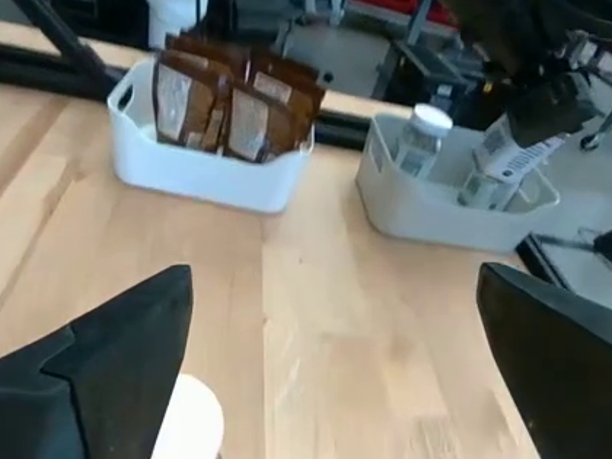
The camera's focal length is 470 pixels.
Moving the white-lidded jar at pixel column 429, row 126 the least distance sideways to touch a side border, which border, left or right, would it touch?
right
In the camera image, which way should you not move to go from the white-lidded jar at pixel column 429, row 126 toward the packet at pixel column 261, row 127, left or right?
right
